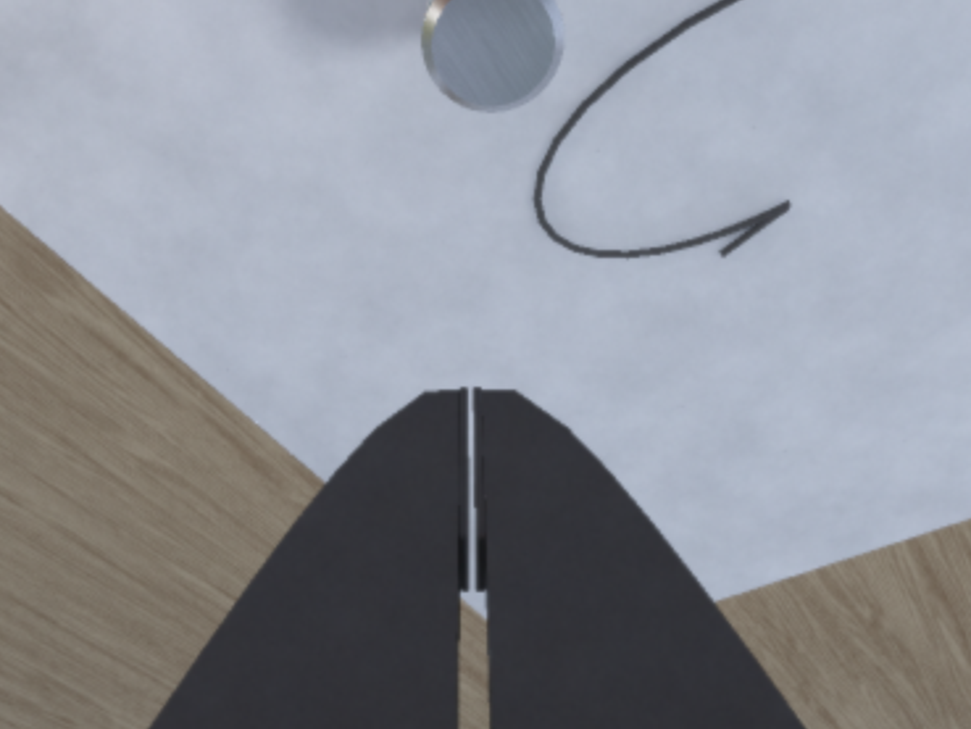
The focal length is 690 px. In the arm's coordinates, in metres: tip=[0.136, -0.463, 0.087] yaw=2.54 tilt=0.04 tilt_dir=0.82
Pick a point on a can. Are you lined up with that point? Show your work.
Can: at (490, 22)
Going straight down, the gripper lands at: (470, 71)
Offset right in the picture ≈ 0.008 m
Offset up in the picture ≈ 0.017 m
Picture right, in the arm's axes = (cos(yaw), sin(yaw)) = (cos(2.54), sin(2.54)) = (-0.824, 0.566)
Picture up, in the arm's axes = (-sin(yaw), cos(yaw)) = (-0.566, -0.824)
Move = offset right * picture right + offset up * picture up = 0.008 * (-0.824, 0.566) + 0.017 * (-0.566, -0.824) = (-0.016, -0.009) m
Target = tip + move = (0.136, -0.463) + (-0.016, -0.009) = (0.120, -0.472) m
Length of the move = sqrt((-0.016)^2 + (-0.009)^2) = 0.018 m
Lined up (within 0.02 m)? 0.018 < 0.02, so yes
